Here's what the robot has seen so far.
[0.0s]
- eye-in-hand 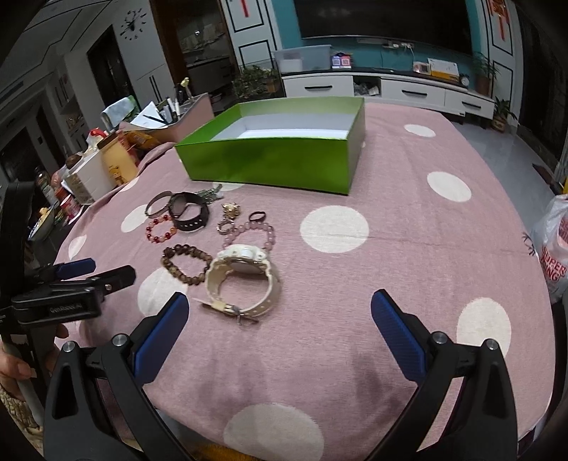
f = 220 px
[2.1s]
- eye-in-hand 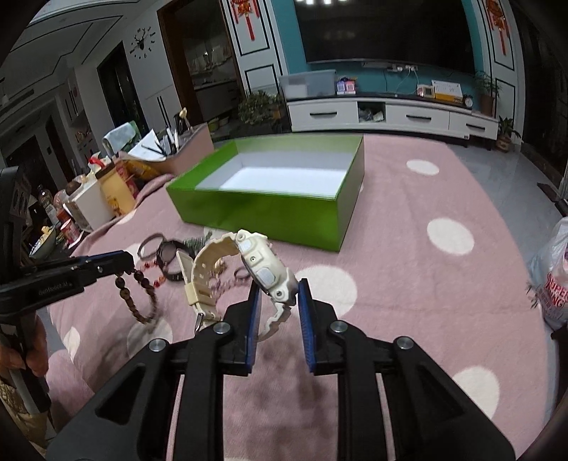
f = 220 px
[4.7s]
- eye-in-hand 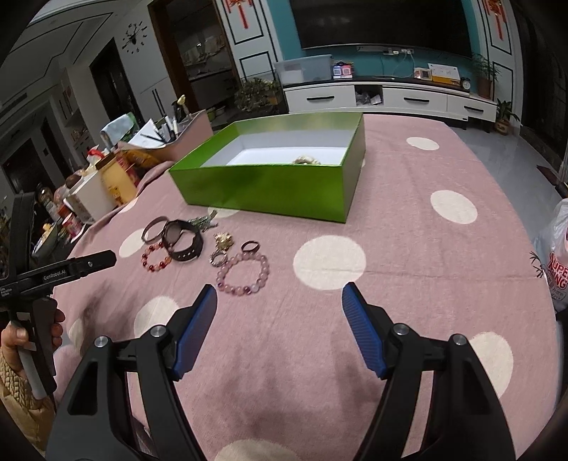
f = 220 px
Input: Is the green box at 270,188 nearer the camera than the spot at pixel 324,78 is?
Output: yes
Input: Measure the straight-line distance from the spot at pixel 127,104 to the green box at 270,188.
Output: My estimate is 4176 mm.
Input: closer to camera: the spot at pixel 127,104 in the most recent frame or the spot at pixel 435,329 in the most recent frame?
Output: The spot at pixel 435,329 in the most recent frame is in front.
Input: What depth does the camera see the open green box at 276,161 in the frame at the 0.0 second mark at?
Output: About 261 mm.
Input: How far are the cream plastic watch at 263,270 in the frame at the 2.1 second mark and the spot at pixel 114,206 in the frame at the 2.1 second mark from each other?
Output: The distance is about 543 mm.
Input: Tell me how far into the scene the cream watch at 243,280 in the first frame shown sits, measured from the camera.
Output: About 205 mm from the camera.
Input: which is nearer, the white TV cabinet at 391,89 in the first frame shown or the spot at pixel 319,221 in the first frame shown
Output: The spot at pixel 319,221 in the first frame shown.
